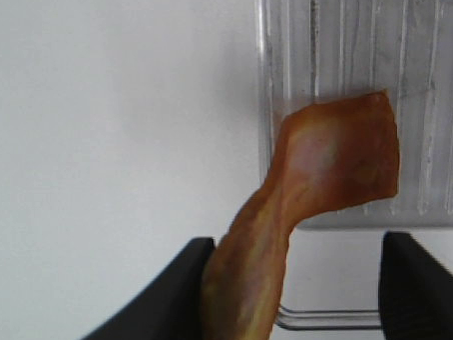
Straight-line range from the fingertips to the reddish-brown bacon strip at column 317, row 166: 0.07 meters.
